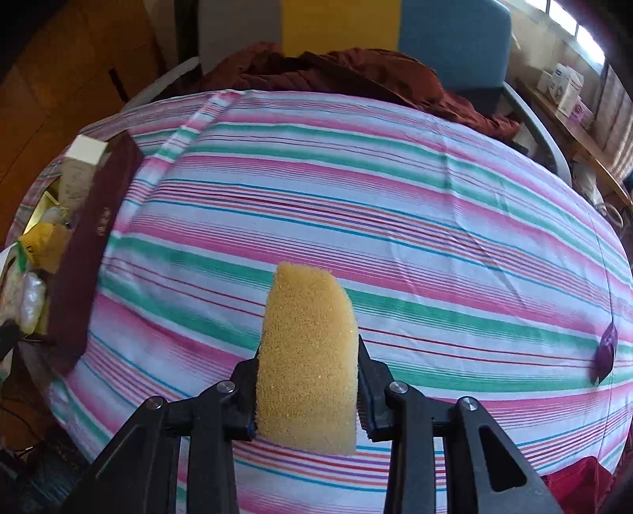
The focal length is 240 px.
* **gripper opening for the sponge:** 1.3 inches.
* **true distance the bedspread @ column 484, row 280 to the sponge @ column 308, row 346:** 6.6 inches.
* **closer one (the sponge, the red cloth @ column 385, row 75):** The sponge.
